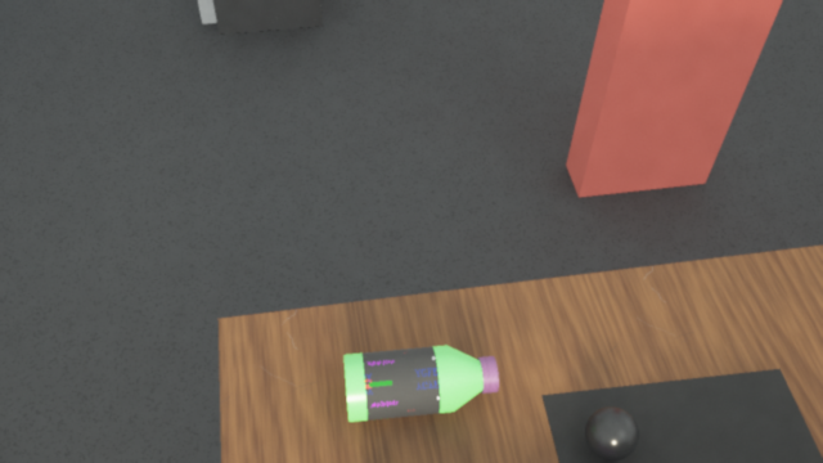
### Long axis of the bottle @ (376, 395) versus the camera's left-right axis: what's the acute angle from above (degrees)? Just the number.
7

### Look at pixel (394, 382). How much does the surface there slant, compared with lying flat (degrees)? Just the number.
28

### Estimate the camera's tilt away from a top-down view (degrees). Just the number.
40

